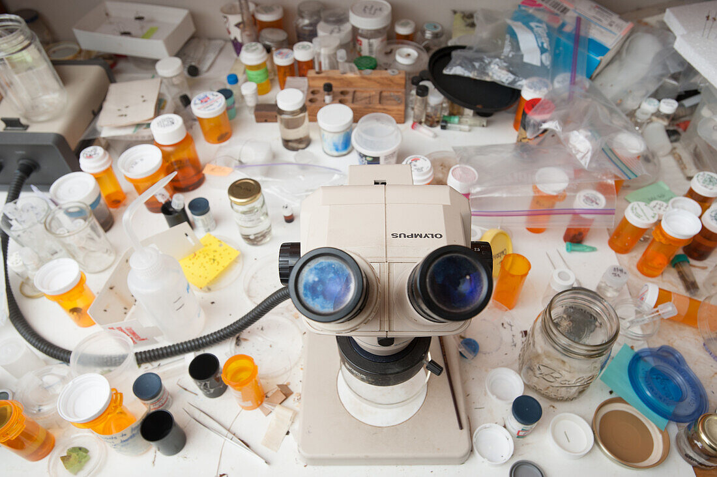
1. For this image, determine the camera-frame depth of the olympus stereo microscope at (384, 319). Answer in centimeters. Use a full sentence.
Seen from the camera, the olympus stereo microscope at (384, 319) lies at a depth of 33.1 cm.
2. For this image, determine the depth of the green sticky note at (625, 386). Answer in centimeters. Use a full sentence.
Seen from the camera, the green sticky note at (625, 386) lies at a depth of 45.6 cm.
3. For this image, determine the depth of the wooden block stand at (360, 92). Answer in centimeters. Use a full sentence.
Seen from the camera, the wooden block stand at (360, 92) lies at a depth of 70.5 cm.
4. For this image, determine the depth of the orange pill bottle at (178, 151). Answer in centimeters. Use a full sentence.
Seen from the camera, the orange pill bottle at (178, 151) lies at a depth of 61.1 cm.
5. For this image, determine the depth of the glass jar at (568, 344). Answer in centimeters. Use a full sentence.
Seen from the camera, the glass jar at (568, 344) lies at a depth of 40.6 cm.
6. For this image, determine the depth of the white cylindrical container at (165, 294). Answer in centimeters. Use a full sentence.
Seen from the camera, the white cylindrical container at (165, 294) lies at a depth of 45.2 cm.
